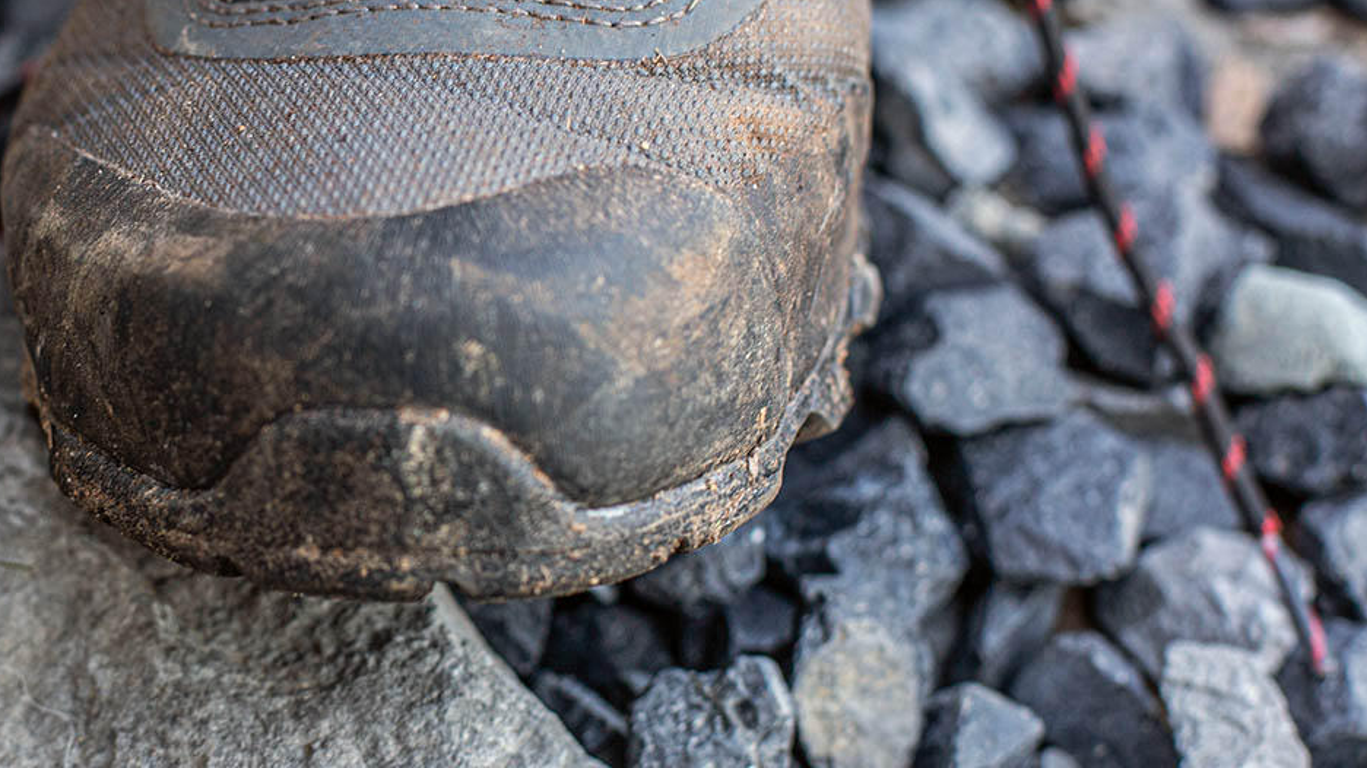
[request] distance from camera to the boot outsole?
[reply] 23.5 cm.
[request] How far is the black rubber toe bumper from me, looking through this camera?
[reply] 23.4 cm.
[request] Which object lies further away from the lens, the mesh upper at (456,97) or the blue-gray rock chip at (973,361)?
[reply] The blue-gray rock chip.
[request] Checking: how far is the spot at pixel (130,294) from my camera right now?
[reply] 24.8 cm.
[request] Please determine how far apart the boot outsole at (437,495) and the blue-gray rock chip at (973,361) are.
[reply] 12.2 cm.
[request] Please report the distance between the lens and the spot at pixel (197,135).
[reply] 26.0 cm.
